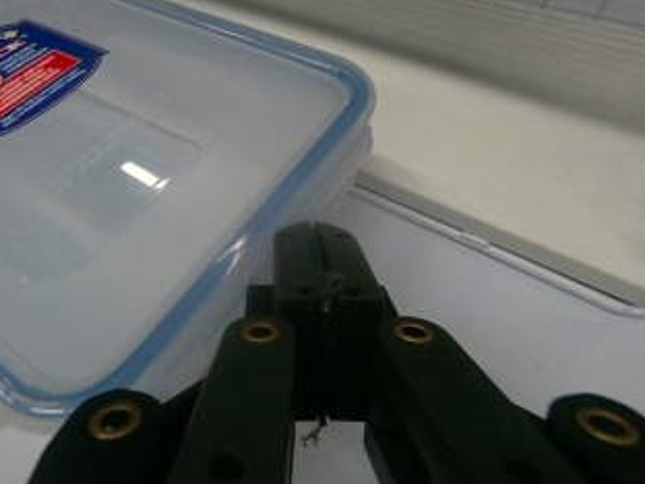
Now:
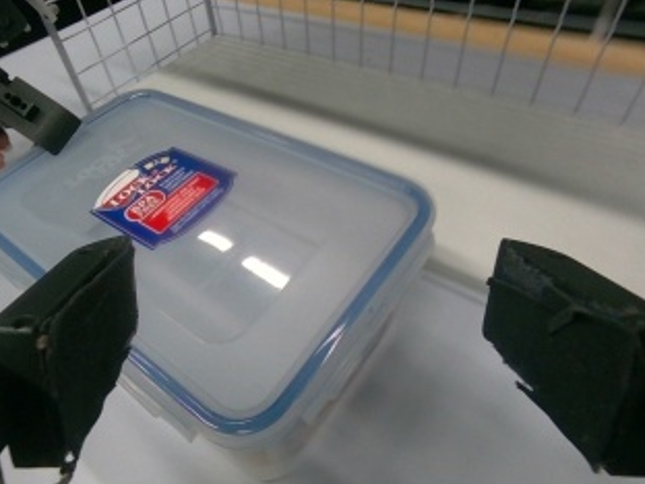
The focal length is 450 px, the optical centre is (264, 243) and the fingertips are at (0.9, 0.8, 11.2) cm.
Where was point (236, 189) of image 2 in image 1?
[103, 70]
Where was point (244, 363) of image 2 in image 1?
[86, 305]
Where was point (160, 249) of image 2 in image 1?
out of view
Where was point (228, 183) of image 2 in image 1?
[93, 62]
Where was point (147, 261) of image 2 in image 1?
out of view
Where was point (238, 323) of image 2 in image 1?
[84, 246]
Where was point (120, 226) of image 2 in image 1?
out of view
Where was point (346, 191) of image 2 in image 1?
[256, 72]
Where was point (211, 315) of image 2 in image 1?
[45, 237]
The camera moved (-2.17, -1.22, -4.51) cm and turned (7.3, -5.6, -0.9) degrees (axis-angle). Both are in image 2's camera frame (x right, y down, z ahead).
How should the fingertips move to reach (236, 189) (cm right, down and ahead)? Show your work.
Same point in image 1: (103, 70)
Lens distortion: small
Without the rotation = (103, 70) rotated by (-7.3, 5.6, 0.9) degrees = (158, 135)
Shift in x = 158 - 236 = -78 px
Pixels from centre = 158 - 264 = -106 px
Depth = (focal length × move right - pixels from centre × move ahead) / shift = (450 × (-2.17) - (-106) × (-4.51)) / (-78) = (-976.5 - 478.06) / (-78) = -1454.56 / (-78) = 18.6 cm
Right of the camera = (x - centre x) × depth / focal length = (236 - 264) × 18.6 / 450 = -1.2 cm
Down from the camera = (y - centre y) × depth / focal length = (189 - 243) × 18.6 / 450 = -2.2 cm
Offset = (right, down, depth) - fingertips = (-1.2, -2.2, 18.6) - (0.9, 0.8, 11.2) = (-2.1, -3.0, 7.4) cm
Between the fingers? no
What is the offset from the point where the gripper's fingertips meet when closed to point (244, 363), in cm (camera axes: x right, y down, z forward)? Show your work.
Same point in image 1: (86, 305)
Lens distortion: small
Without the rotation = (86, 305) rotated by (-7.3, 5.6, 0.9) degrees = (130, 359)
Shift in x = 130 - 244 = -114 px
Pixels from centre = 130 - 264 = -134 px
Depth = (focal length × move right - pixels from centre × move ahead) / shift = (450 × (-2.17) - (-134) × (-4.51)) / (-114) = (-976.5 - 604.34) / (-114) = -1580.84 / (-114) = 13.9 cm
Right of the camera = (x - centre x) × depth / focal length = (244 - 264) × 13.9 / 450 = -0.6 cm
Down from the camera = (y - centre y) × depth / focal length = (363 - 243) × 13.9 / 450 = 3.7 cm
Offset = (right, down, depth) - fingertips = (-0.6, 3.7, 13.9) - (0.9, 0.8, 11.2) = (-1.5, 2.9, 2.7) cm
Between the fingers? no
